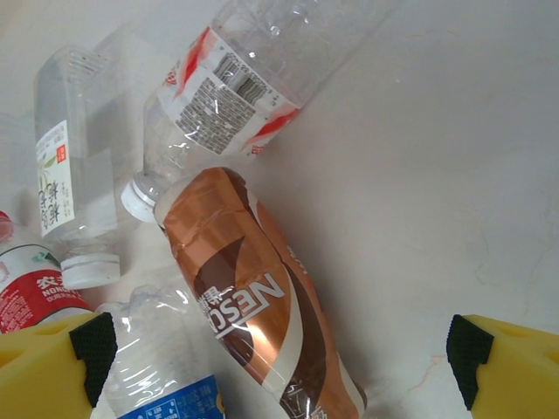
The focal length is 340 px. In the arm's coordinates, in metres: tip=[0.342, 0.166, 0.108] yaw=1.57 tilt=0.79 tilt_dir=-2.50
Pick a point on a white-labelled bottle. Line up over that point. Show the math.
White-labelled bottle: pixel (265, 54)
Where the gripper would land: (378, 299)
Offset right in the picture ~ -0.033 m
Offset up in the picture ~ 0.114 m
Picture right, in the arm's axes = (cos(yaw), sin(yaw)) = (cos(1.57), sin(1.57)) = (0.001, 1.000)
Picture up, in the arm's axes = (-sin(yaw), cos(yaw)) = (-1.000, 0.001)
Move = offset right * picture right + offset up * picture up = -0.033 * (0.001, 1.000) + 0.114 * (-1.000, 0.001) = (-0.114, -0.033) m
New position = tip + move = (0.342, 0.166) + (-0.114, -0.033) = (0.228, 0.133) m
Distance to move = sqrt((-0.114)**2 + (-0.033)**2) = 0.119 m
Lined up to begin with (within 0.02 m)? 0.119 >= 0.02, so no
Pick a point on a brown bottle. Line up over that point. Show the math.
Brown bottle: pixel (253, 290)
Where the gripper would land: (378, 299)
Offset right in the picture ~ -0.040 m
Offset up in the picture ~ 0.006 m
Picture right, in the arm's axes = (cos(yaw), sin(yaw)) = (cos(1.57), sin(1.57)) = (0.001, 1.000)
Picture up, in the arm's axes = (-sin(yaw), cos(yaw)) = (-1.000, 0.001)
Move = offset right * picture right + offset up * picture up = -0.040 * (0.001, 1.000) + 0.006 * (-1.000, 0.001) = (-0.006, -0.040) m
New position = tip + move = (0.342, 0.166) + (-0.006, -0.040) = (0.336, 0.126) m
Distance to move = sqrt((-0.006)**2 + (-0.040)**2) = 0.040 m
Lined up to begin with (within 0.02 m)? 0.040 >= 0.02, so no
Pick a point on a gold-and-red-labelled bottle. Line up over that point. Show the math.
Gold-and-red-labelled bottle: pixel (33, 296)
Where the gripper would land: (378, 299)
Offset right in the picture ~ -0.250 m
Offset up in the picture ~ -0.011 m
Picture right, in the arm's axes = (cos(yaw), sin(yaw)) = (cos(1.57), sin(1.57)) = (0.001, 1.000)
Picture up, in the arm's axes = (-sin(yaw), cos(yaw)) = (-1.000, 0.001)
Move = offset right * picture right + offset up * picture up = -0.250 * (0.001, 1.000) + (-0.011) * (-1.000, 0.001) = (0.011, -0.250) m
New position = tip + move = (0.342, 0.166) + (0.011, -0.250) = (0.353, -0.084) m
Distance to move = sqrt(0.011**2 + (-0.250)**2) = 0.250 m
Lined up to begin with (within 0.02 m)? 0.250 >= 0.02, so no
